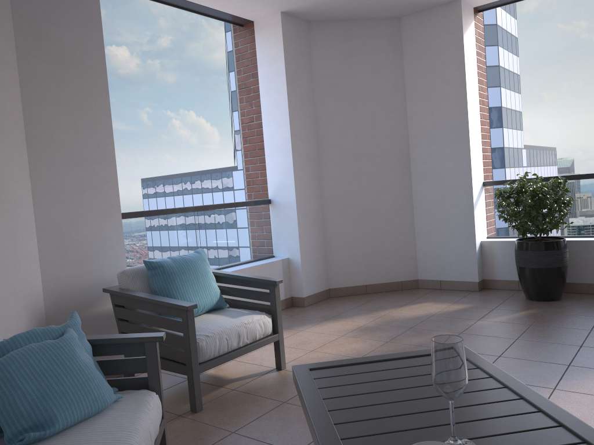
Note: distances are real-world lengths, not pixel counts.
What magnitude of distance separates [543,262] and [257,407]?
118 inches

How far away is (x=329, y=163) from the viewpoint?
5.42 m

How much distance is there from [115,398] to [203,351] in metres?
0.94

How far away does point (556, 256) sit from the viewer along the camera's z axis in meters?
4.48

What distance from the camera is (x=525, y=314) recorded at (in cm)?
421

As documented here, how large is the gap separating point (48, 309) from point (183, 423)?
1.15 metres

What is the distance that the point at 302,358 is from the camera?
3.57 metres

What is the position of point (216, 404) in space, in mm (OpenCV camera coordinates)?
(-452, 1023, 2893)

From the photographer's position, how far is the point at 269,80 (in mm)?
5128

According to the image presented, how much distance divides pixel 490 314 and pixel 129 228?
303cm

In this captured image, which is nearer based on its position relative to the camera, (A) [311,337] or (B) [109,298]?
(B) [109,298]

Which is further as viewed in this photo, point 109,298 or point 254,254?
point 254,254

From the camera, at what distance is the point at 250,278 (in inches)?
135

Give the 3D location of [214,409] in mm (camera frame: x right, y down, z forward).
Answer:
(-452, 1027, 2816)

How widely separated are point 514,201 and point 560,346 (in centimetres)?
172

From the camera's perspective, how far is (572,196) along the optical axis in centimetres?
491

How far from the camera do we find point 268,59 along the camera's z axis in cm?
511

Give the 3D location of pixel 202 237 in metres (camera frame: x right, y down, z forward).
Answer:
(-0.84, 0.13, 4.57)

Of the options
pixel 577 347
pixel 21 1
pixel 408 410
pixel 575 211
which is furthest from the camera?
pixel 575 211

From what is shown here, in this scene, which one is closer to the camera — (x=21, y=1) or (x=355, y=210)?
(x=21, y=1)

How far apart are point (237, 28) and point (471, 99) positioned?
251 cm

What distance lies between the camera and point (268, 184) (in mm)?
5263

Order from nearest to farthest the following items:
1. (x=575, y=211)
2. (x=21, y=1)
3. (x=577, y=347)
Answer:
(x=21, y=1), (x=577, y=347), (x=575, y=211)
